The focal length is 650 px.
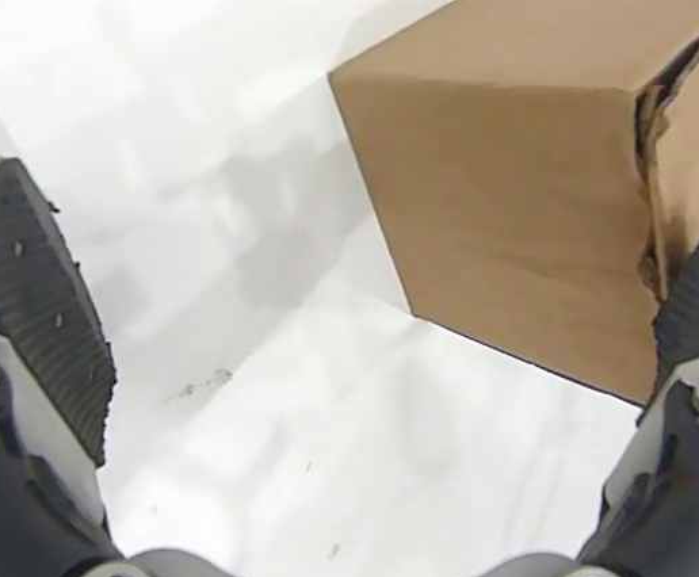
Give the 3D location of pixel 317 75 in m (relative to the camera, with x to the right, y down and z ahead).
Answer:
(-0.008, -0.052, 0.154)

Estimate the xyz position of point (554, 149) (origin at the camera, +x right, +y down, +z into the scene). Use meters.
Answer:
(0.039, -0.026, 0.120)

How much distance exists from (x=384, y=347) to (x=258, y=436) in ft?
0.149

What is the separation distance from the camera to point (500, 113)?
12.4cm

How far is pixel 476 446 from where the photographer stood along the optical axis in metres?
0.244

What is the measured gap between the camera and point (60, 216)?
0.414 feet

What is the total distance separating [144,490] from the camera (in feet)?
0.518

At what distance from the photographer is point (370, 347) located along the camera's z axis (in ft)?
0.635

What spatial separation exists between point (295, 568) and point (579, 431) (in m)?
0.152

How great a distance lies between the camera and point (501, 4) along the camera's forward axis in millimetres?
158

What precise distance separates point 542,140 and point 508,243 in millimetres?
31

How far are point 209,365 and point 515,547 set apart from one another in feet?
0.604

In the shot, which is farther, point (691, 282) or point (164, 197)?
point (164, 197)

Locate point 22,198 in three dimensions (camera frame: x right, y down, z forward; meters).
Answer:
(-0.052, -0.014, 0.102)

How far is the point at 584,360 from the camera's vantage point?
0.493 ft

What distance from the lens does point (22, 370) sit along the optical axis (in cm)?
8.3

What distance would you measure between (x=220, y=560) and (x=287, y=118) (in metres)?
0.116

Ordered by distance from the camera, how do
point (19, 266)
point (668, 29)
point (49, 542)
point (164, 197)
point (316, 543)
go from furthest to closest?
point (316, 543), point (164, 197), point (668, 29), point (19, 266), point (49, 542)

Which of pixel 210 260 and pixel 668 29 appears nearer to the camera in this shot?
pixel 668 29

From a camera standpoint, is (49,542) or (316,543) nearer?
(49,542)

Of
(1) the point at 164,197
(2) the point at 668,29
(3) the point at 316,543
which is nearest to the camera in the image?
(2) the point at 668,29

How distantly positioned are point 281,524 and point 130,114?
121 mm

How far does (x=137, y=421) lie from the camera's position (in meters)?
0.151
